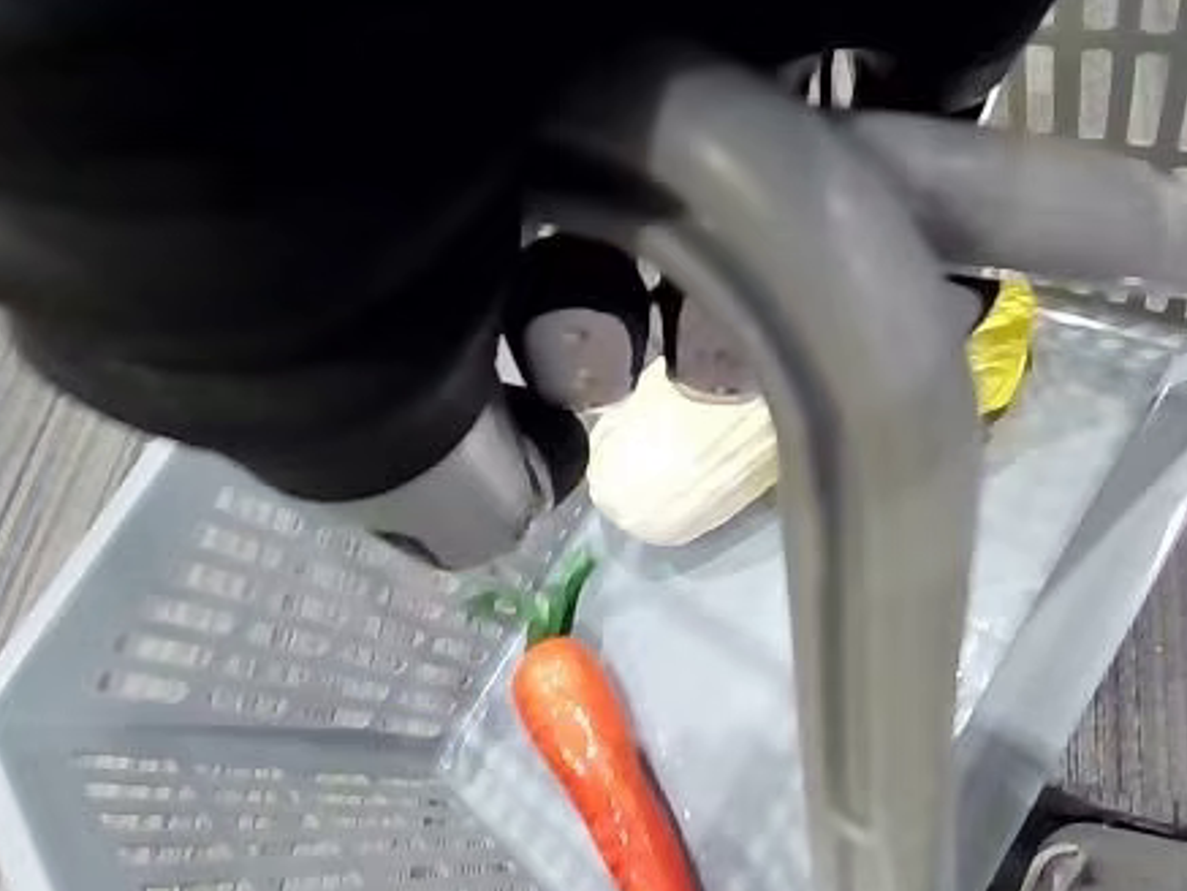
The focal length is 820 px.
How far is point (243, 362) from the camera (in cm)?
6.4
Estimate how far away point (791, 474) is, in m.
0.069
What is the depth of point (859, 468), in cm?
6.2
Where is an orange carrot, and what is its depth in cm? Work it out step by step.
Pixel: (609, 794)
Edges: (589, 832), (660, 793)
Span in pixels = √((660 − 589)² + (832 − 793)²) = 81 px
Actual span ≈ 3.5 cm
Distance = focal length × actual span / span in pixels = 820 × 3.5 / 81 = 35.4 cm
